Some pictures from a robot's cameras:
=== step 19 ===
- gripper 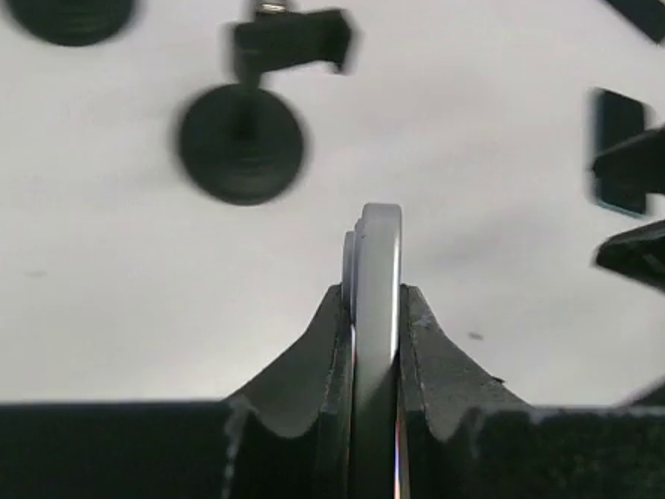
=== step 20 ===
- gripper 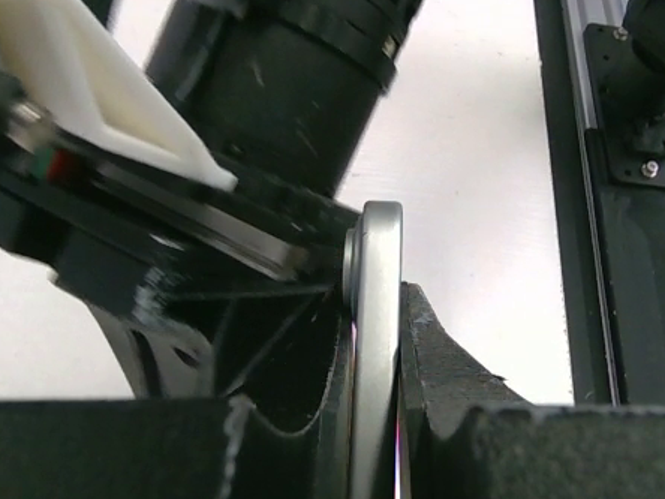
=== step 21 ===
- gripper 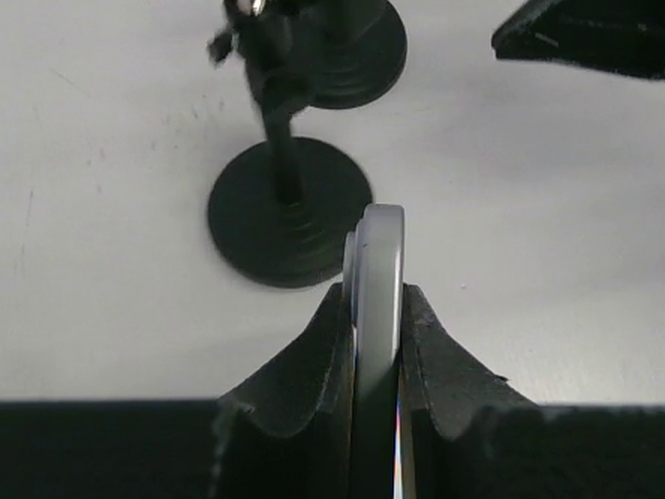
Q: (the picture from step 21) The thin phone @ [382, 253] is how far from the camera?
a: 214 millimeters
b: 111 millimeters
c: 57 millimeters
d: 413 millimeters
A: b: 111 millimeters
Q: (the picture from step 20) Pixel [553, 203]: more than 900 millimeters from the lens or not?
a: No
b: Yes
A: a: No
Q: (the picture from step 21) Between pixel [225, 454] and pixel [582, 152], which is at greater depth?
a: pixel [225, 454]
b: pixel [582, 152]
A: b: pixel [582, 152]
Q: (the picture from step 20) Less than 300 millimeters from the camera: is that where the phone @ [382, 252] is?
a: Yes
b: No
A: a: Yes
